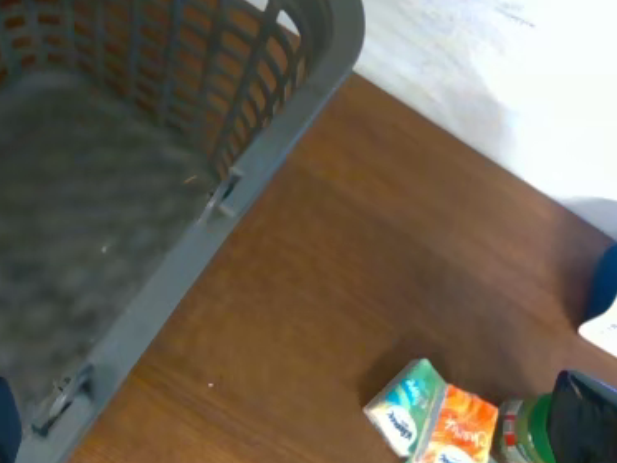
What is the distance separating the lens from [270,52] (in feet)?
1.166

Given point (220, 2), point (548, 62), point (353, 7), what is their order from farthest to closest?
point (548, 62) → point (220, 2) → point (353, 7)

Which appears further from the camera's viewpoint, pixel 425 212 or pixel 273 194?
pixel 425 212

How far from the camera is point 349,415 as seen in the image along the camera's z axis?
49.8 cm

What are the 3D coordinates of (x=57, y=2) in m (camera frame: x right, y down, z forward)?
(-0.207, -0.188, 0.426)

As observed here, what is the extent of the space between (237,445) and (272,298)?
0.134m

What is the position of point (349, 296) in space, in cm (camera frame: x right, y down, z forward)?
(4.0, 6.5, 53.9)

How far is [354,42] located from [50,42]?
0.321 metres

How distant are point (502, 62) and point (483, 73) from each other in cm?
2.6

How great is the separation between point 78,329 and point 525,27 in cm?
47.6

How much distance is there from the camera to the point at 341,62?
27.5cm

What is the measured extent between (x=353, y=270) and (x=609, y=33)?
312mm

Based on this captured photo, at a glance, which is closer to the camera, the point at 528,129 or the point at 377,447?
the point at 377,447

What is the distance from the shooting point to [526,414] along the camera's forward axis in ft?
1.566

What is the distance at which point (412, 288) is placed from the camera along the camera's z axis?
22.08 inches

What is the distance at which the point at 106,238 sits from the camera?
46.2cm

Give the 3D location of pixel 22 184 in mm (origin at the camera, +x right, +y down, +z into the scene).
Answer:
(-250, -41, 456)

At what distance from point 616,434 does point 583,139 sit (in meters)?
0.560

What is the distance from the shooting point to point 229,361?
19.10 inches

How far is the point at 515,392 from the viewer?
21.67 inches

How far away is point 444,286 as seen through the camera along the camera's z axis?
0.572 m

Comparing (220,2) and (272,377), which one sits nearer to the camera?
(220,2)

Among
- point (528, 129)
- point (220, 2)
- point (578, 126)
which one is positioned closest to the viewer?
point (220, 2)
